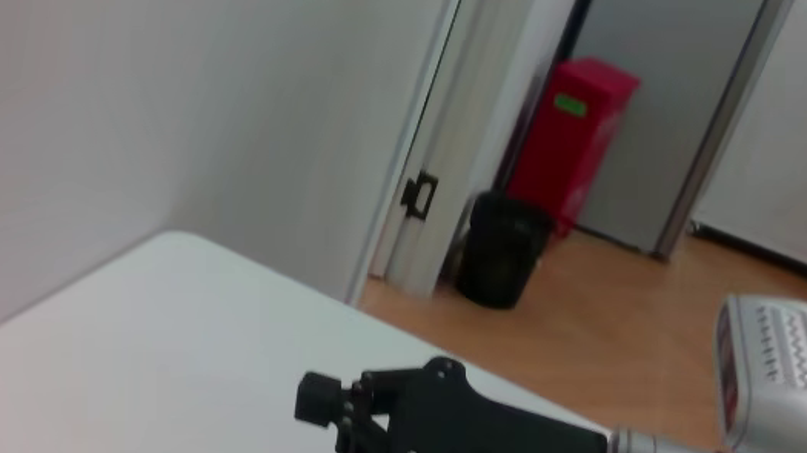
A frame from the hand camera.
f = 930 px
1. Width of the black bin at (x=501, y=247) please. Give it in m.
0.19m.
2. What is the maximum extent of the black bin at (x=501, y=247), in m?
0.29m.
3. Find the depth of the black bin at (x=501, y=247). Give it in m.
2.36m.
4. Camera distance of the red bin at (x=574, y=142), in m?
2.69m.
